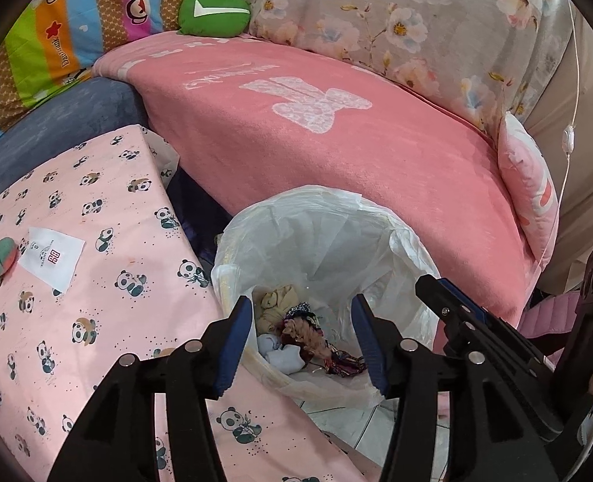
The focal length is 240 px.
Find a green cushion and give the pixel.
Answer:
(214, 10)

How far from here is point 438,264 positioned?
0.310 metres

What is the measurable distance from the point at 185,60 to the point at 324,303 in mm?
731

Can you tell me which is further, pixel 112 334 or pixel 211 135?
pixel 211 135

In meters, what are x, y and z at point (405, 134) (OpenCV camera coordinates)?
(0.230, -0.224, 0.432)

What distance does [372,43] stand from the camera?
62.8 cm

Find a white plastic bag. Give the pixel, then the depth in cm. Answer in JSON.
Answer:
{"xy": [322, 196], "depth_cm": 30.1}

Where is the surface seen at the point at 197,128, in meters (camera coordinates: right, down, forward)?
(-0.198, -0.223, 0.411)

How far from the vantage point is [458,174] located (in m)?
0.396

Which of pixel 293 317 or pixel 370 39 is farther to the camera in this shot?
pixel 370 39

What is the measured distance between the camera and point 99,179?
10.04 inches

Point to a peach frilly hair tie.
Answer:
(301, 332)

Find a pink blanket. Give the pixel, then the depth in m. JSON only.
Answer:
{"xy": [338, 139], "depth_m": 0.350}

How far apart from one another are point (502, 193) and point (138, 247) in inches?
28.64

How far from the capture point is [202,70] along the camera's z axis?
1.423 feet

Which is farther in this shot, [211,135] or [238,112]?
[211,135]

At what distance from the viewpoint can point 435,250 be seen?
0.987 ft

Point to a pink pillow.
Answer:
(529, 190)

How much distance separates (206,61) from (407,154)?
1.845 feet

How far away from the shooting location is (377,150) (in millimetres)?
363

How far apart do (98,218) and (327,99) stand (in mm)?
468

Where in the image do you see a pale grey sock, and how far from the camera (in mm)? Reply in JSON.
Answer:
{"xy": [280, 355], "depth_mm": 331}

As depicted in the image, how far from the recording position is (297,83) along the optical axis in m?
0.466
